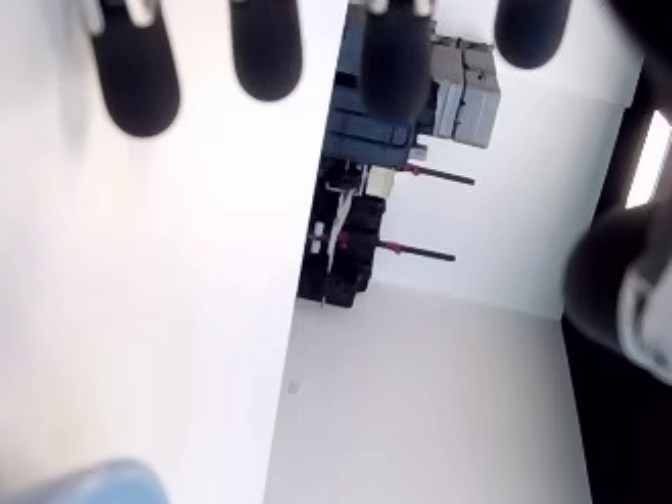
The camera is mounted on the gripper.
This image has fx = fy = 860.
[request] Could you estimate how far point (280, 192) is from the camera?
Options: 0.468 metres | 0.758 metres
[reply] 0.468 metres
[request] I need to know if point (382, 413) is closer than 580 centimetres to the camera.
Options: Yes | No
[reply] Yes
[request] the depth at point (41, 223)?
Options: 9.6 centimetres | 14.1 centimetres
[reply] 14.1 centimetres
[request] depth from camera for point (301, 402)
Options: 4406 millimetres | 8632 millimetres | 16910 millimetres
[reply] 4406 millimetres
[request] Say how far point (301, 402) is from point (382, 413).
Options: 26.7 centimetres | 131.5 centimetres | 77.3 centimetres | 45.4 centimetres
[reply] 45.4 centimetres
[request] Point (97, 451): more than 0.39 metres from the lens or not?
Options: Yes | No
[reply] No
